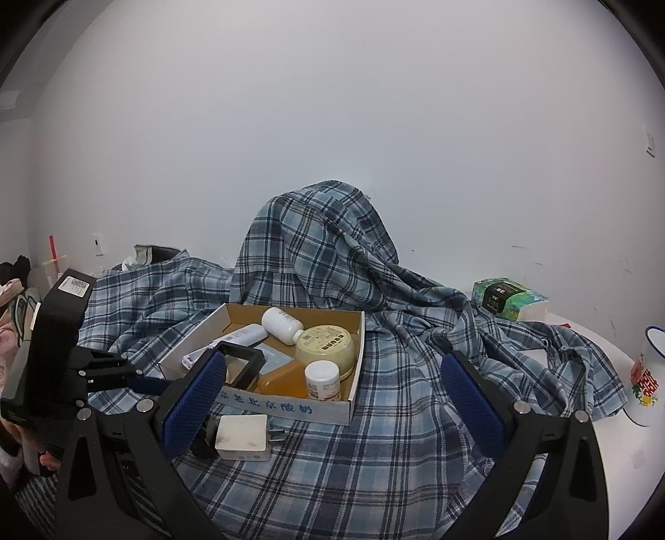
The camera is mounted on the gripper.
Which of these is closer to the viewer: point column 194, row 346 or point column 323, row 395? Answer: Point column 323, row 395 is the nearer one.
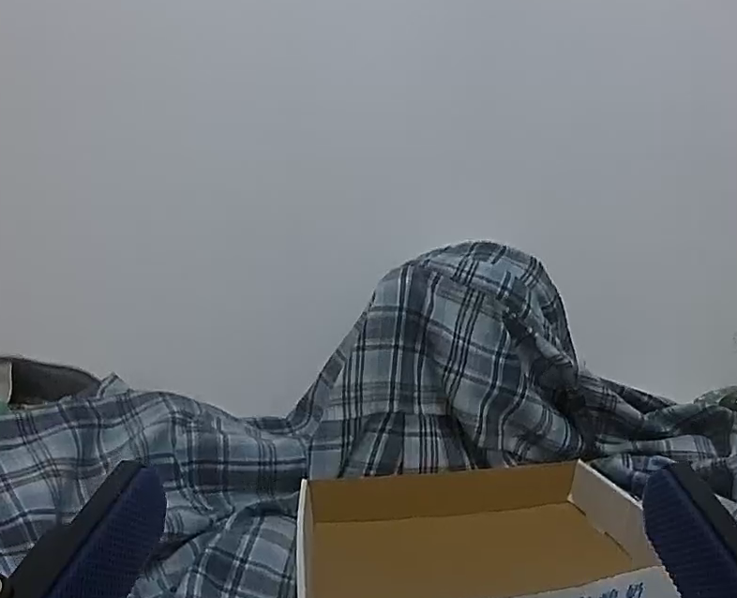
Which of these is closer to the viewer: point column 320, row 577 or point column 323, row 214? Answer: Point column 320, row 577 is the nearer one.
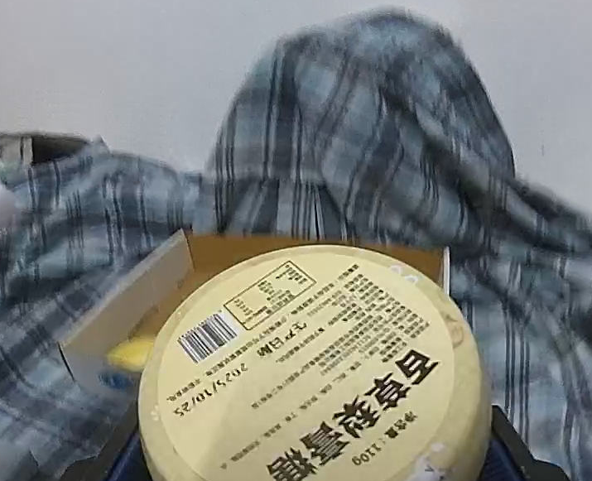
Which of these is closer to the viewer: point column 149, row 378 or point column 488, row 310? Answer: Point column 149, row 378 is the nearer one.
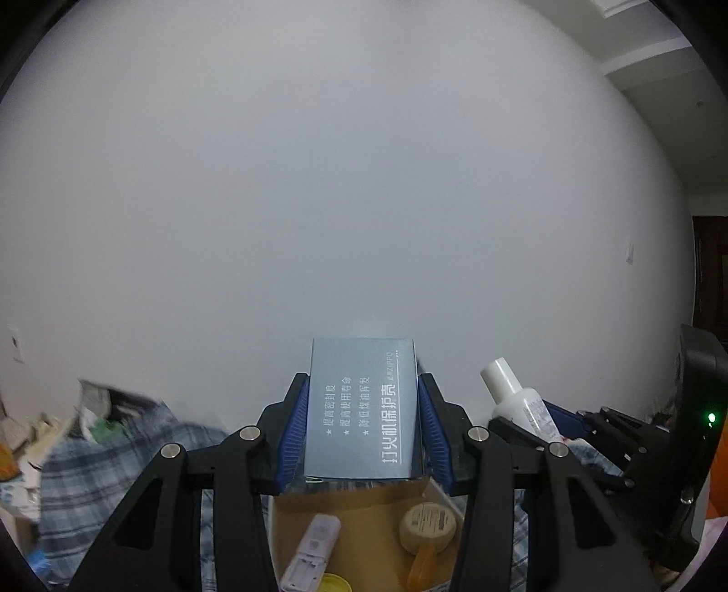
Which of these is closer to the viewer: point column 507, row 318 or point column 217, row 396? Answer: Point column 217, row 396 is the nearer one.
